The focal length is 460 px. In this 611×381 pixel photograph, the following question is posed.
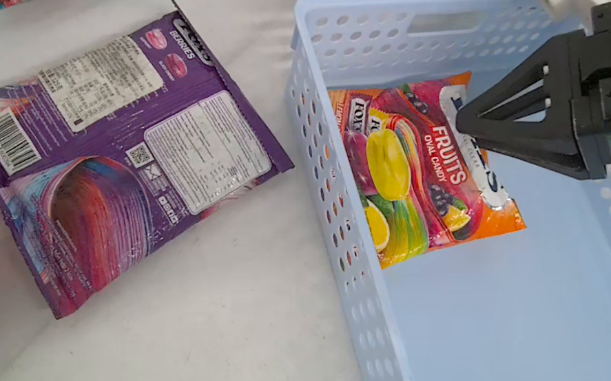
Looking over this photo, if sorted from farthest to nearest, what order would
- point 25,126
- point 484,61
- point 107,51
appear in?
point 484,61 → point 107,51 → point 25,126

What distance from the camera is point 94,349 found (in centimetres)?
25.8

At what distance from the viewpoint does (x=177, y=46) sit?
0.995ft

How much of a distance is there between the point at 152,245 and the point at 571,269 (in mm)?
304

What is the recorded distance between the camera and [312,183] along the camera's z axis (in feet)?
0.99

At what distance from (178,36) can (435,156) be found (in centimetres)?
18.7

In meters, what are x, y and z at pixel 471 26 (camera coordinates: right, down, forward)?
(0.122, -0.113, 0.331)

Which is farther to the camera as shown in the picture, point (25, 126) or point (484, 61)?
point (484, 61)

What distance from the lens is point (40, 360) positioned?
25.0cm

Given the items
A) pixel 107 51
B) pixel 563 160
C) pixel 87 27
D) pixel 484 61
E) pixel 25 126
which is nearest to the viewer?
pixel 563 160

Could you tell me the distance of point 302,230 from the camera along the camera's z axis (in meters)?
0.31

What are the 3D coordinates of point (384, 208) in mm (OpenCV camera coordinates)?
(51, 10, 292)

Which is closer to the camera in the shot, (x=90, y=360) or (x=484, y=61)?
(x=90, y=360)

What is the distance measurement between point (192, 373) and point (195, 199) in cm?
9.1

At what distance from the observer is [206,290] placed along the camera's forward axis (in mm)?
283

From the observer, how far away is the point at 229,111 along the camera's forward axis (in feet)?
0.98

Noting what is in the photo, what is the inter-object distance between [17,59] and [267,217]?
18.7 cm

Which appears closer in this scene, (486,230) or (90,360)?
(90,360)

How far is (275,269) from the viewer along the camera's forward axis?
0.978ft

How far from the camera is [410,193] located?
299mm

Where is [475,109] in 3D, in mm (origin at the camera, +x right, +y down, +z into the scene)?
(102, -46, 272)

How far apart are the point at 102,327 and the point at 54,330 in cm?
2.4

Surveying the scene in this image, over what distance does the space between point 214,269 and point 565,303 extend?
25.6cm
